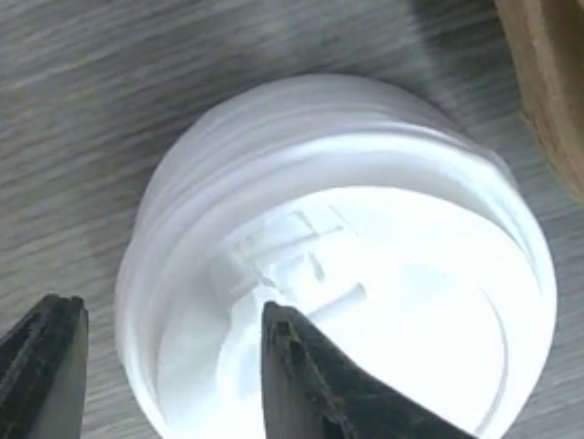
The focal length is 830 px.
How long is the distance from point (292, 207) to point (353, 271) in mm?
19

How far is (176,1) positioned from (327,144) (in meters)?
0.056

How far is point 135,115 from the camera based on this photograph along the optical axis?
0.190m

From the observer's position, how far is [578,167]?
5.69 inches

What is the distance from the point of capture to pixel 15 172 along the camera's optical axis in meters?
0.190

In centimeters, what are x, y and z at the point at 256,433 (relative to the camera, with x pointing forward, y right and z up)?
(17.1, -0.8, -4.4)

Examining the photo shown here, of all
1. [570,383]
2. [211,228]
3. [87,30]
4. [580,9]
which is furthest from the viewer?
[570,383]

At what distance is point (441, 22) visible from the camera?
0.192 meters

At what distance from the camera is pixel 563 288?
21.6 cm

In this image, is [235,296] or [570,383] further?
[570,383]

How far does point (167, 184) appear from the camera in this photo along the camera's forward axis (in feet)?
0.554

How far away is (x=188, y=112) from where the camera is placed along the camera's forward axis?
7.52 inches

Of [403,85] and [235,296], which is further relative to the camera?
[403,85]

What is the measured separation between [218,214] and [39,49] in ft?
0.212

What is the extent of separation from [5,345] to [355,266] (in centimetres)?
7.0

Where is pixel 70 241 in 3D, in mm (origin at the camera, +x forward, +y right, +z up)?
(197, -54, -5)

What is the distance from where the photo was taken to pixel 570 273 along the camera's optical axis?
0.215 meters

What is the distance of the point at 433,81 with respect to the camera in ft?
0.643

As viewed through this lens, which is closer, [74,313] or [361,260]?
[74,313]

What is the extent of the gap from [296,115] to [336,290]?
1.39 inches

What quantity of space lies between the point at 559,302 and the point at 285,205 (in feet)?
0.321

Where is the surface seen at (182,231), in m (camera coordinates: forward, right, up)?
(0.155, -0.021, -0.002)

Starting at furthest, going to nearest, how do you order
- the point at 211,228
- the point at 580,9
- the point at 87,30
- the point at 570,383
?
the point at 570,383 → the point at 87,30 → the point at 211,228 → the point at 580,9
